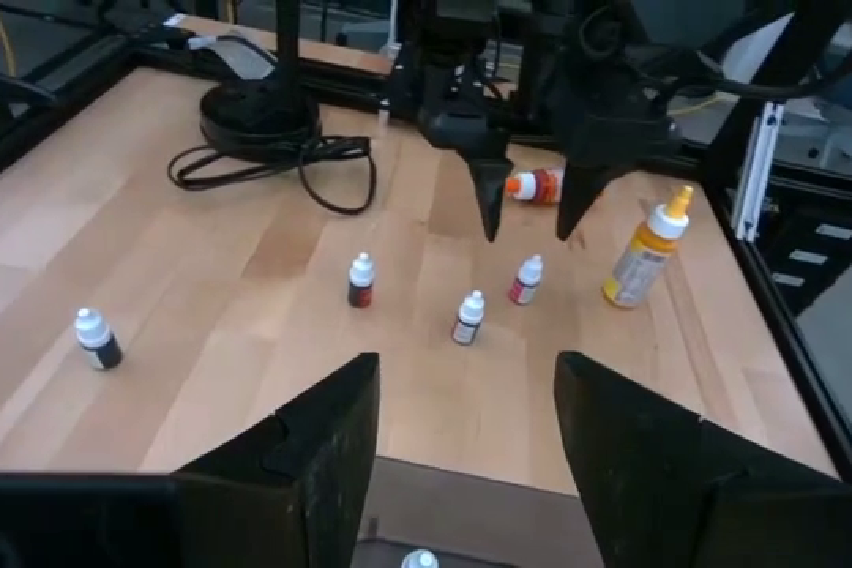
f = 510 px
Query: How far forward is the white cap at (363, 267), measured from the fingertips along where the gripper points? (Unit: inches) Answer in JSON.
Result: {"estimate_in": 10.8}
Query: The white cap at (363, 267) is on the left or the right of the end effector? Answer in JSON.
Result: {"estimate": "left"}
